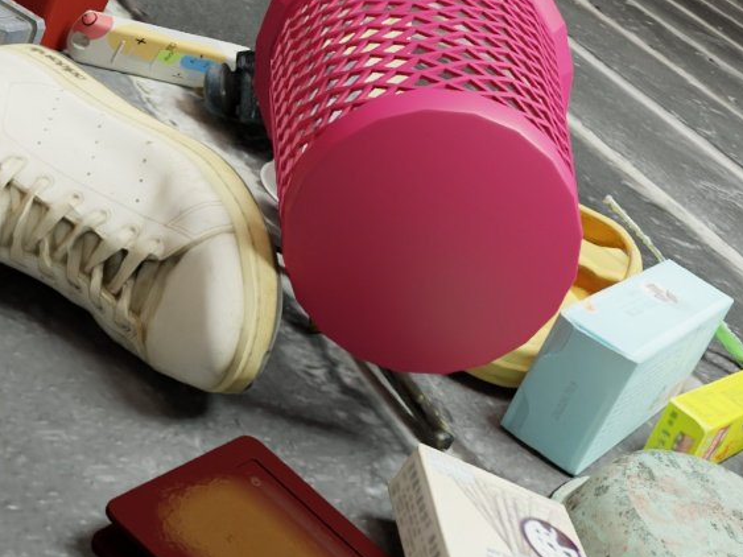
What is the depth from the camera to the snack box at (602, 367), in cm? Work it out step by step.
Edges: (676, 262), (545, 459)
Physical span across the line of sight ≈ 13.3 cm
Span in pixels = √((676 - 545)² + (459 - 262)²) = 237 px
Focal length ≈ 1210 px
Depth = focal length × physical span / span in pixels = 1210 × 13.3 / 237 = 67.9 cm
